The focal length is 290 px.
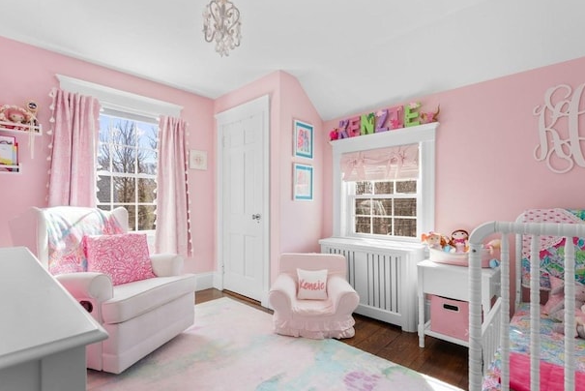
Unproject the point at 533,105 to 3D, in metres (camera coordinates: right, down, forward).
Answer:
(1.84, -0.68, 2.22)

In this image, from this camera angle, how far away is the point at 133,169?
10.8 feet

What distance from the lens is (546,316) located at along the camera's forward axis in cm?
170

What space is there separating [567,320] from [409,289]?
1.86 m

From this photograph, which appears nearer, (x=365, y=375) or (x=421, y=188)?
(x=365, y=375)

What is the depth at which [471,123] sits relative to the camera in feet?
8.27

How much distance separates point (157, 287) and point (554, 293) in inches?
103

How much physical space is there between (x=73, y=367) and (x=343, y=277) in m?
2.46

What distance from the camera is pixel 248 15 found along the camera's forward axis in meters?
2.16

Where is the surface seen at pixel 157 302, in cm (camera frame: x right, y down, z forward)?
(-98, 77, 210)

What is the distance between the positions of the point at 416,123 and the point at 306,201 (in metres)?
1.40

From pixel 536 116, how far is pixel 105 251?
3464 millimetres

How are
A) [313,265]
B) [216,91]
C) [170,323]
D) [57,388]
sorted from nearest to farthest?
[57,388] → [170,323] → [313,265] → [216,91]

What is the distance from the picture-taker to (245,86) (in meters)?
3.47

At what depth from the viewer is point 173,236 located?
11.1 ft

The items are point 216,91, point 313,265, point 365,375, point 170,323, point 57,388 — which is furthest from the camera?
point 216,91

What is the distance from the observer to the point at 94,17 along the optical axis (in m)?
2.21

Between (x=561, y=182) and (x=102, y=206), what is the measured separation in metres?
4.07

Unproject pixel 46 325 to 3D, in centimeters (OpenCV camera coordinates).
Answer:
(-42, 22, 50)

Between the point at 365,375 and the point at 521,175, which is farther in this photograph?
the point at 521,175

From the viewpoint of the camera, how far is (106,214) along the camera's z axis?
2.66 metres

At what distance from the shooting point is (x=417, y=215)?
2901 mm
